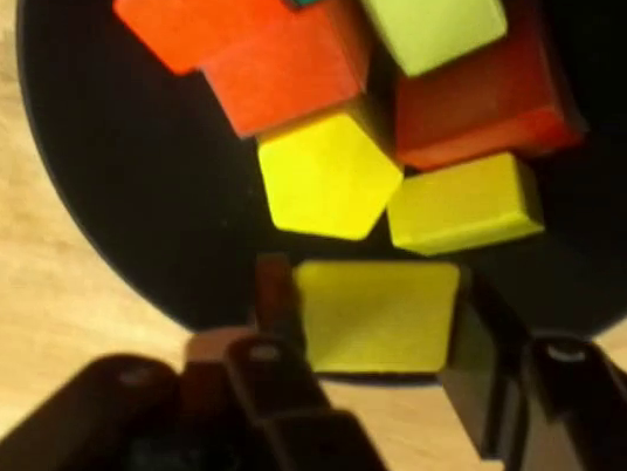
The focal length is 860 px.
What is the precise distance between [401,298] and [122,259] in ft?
0.338

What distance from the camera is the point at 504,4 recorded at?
23.6 cm

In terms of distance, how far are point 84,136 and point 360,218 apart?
0.259ft

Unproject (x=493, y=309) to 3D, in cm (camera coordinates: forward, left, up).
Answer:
(14.8, -3.0, -1.3)

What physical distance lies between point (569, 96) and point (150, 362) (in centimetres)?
16.3

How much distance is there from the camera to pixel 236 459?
0.118m

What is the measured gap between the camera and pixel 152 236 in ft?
0.802

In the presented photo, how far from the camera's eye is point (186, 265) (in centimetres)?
24.9

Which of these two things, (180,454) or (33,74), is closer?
(180,454)

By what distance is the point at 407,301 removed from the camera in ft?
0.520

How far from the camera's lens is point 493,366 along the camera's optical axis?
5.46 inches

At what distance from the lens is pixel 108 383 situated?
113 millimetres

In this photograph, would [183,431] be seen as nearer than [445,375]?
Yes

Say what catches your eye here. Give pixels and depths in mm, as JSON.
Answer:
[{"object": "yellow pentagon block", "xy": [329, 176], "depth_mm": 236}, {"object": "dark red block", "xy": [487, 94], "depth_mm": 224}]

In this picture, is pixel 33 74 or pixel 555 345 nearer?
pixel 555 345

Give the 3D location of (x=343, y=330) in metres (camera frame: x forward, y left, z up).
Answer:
(0.158, -0.005, -0.017)

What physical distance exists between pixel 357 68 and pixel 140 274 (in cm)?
8.1

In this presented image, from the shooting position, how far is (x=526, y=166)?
251 mm
